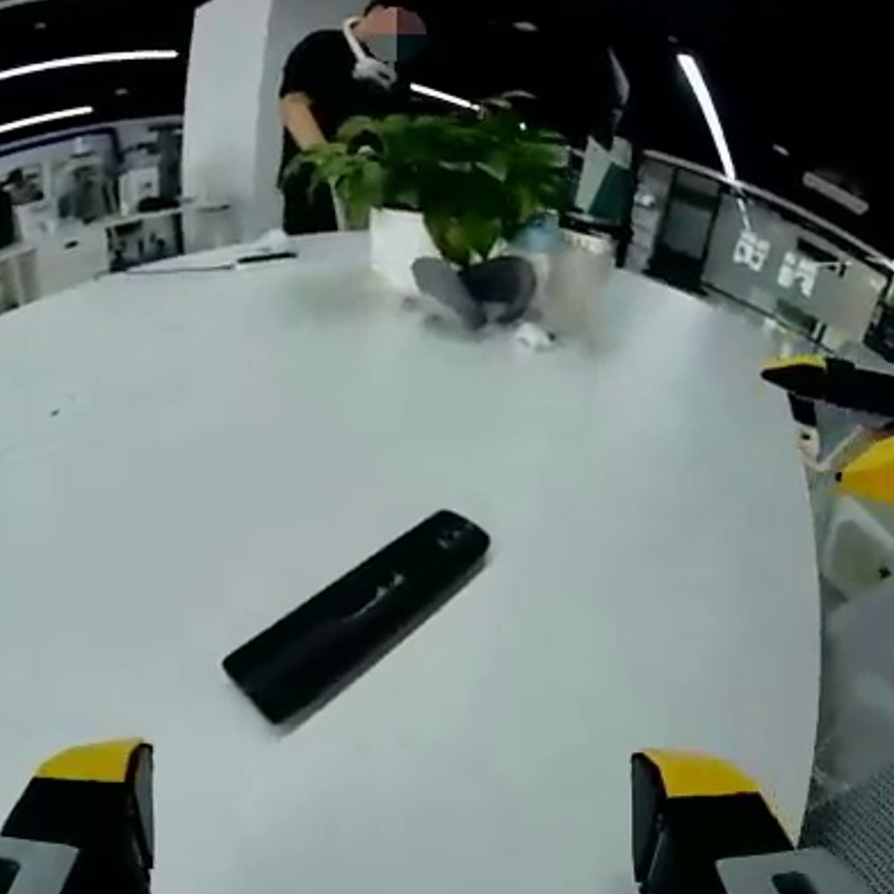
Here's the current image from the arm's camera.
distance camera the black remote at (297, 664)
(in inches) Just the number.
7.6
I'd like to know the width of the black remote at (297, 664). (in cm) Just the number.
4.0
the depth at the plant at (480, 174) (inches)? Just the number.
18.6
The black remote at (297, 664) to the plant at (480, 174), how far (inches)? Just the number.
22.4
